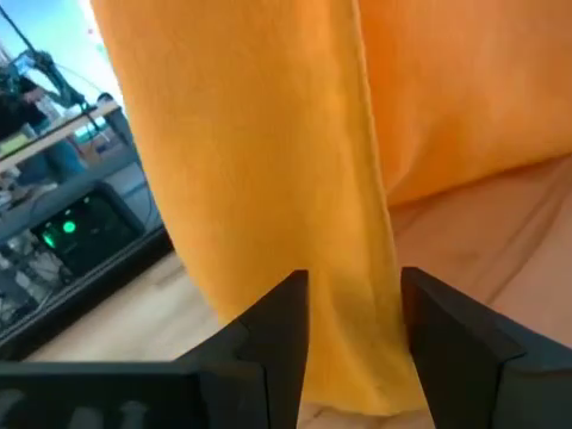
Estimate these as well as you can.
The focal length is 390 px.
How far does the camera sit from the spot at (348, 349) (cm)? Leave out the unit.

11.7

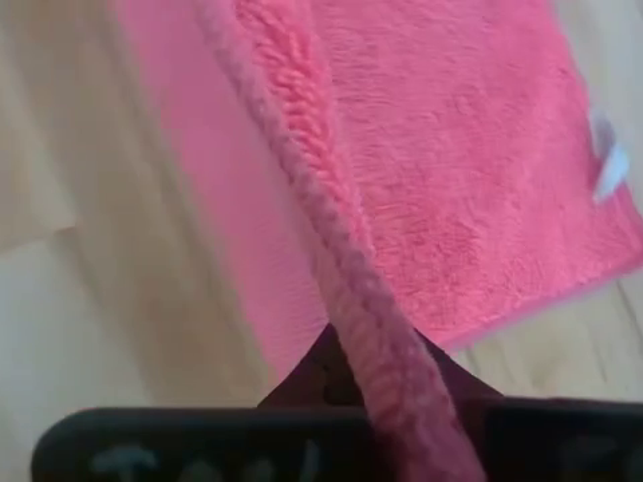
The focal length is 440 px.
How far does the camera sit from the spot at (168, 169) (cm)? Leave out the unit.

15.4

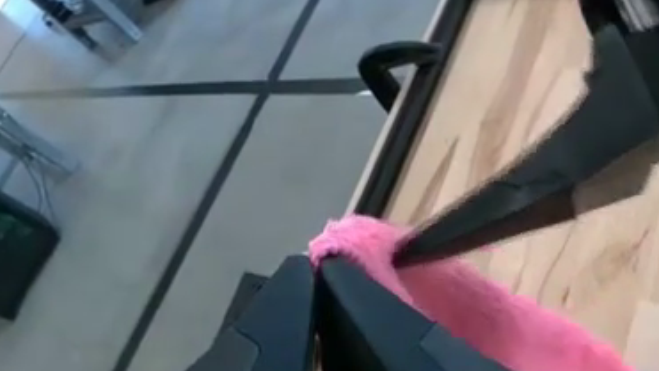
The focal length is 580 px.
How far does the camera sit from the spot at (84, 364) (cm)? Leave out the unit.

204.2

